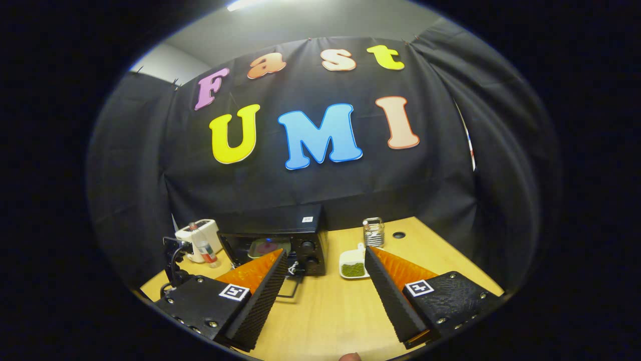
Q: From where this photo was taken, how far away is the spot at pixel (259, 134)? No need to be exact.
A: About 70 centimetres from the camera.
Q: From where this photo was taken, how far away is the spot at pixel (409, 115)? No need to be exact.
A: About 65 centimetres from the camera.
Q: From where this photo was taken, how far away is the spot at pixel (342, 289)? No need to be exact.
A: About 34 centimetres from the camera.
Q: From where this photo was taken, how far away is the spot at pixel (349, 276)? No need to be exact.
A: About 37 centimetres from the camera.
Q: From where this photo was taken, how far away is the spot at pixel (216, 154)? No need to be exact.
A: About 73 centimetres from the camera.
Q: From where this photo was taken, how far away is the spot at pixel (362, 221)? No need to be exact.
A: About 72 centimetres from the camera.
